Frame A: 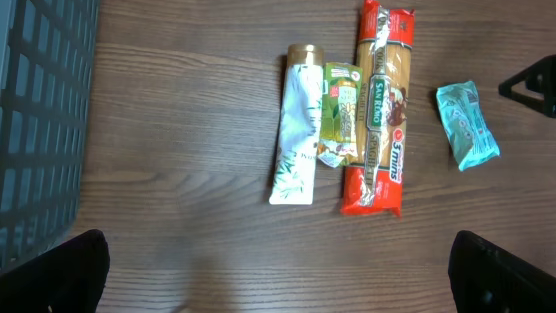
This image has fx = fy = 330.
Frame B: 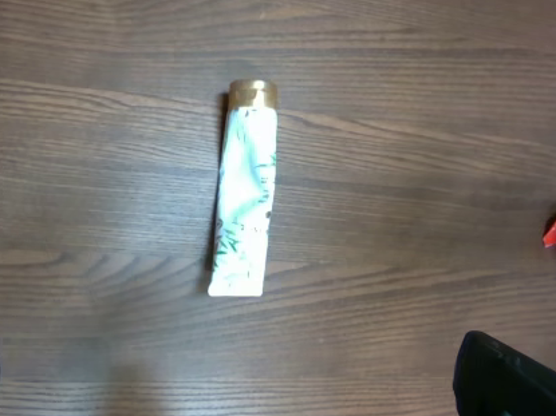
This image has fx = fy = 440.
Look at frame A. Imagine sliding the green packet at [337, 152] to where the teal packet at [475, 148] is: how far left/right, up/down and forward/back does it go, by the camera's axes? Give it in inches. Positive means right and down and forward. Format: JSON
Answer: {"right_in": 8.3, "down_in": -0.1, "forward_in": 1.7}
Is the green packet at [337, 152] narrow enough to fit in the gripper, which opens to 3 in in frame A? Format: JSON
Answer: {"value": true}
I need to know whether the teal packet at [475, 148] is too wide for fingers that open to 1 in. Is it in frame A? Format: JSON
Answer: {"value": true}
